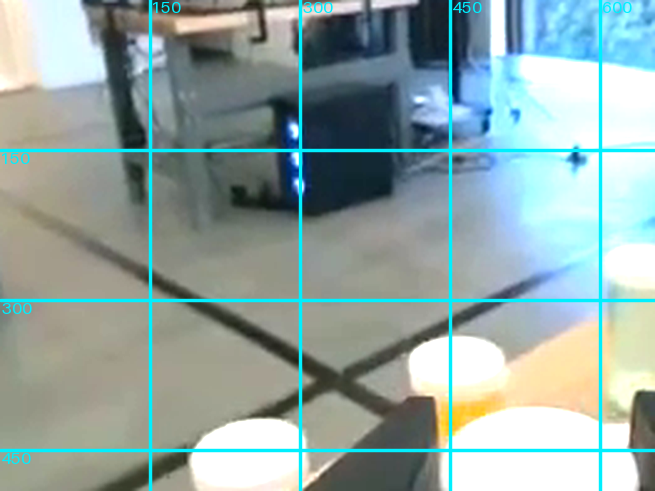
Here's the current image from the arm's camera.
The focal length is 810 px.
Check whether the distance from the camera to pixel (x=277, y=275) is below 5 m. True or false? true
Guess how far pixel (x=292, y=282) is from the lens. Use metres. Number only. 2.78
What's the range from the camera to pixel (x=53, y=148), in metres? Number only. 4.55
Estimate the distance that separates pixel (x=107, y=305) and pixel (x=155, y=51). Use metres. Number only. 1.31
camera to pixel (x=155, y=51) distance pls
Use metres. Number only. 3.60
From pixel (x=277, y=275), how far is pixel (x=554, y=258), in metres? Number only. 0.97
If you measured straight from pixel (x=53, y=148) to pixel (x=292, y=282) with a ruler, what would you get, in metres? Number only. 2.29
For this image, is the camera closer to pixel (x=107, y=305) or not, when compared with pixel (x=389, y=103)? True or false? true
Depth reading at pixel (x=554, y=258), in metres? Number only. 2.78
